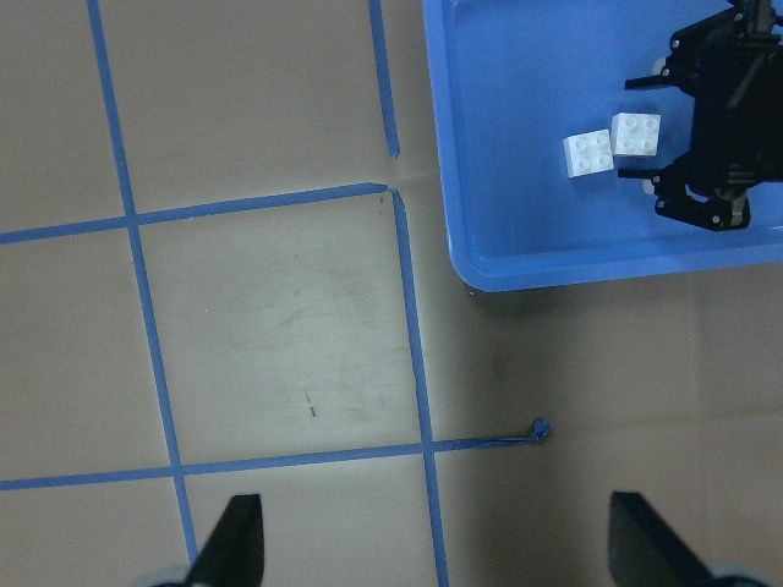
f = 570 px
The distance from the camera to the white block located at column 589, row 152 is 18.0 inches.
To line the gripper up with the white block located at column 589, row 152, it needs to move 5.6 inches right.
In end-effector coordinates, the vertical delta from the gripper's pointing axis to the white block located at column 589, row 152 is 5.5 inches up.
